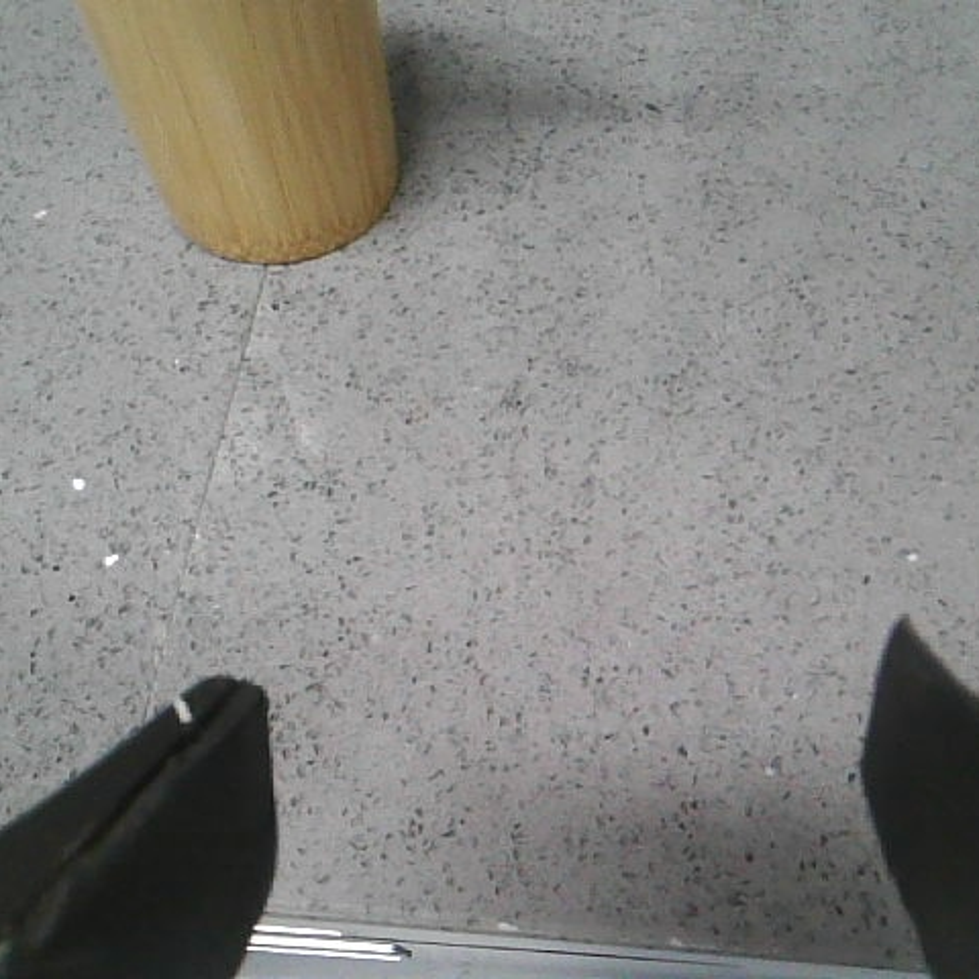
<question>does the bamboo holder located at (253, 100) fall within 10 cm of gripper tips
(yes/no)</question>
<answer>no</answer>
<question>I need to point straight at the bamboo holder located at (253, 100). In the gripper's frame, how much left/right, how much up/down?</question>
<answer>8.3 cm to the left; 6.7 cm up</answer>
